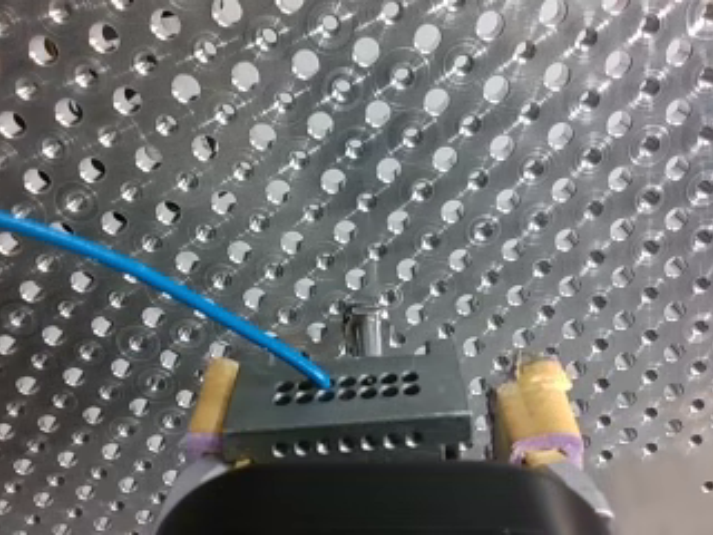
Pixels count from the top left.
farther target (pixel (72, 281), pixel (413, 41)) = pixel (72, 281)
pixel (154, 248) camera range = 24.4 cm
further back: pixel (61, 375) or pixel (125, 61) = pixel (61, 375)
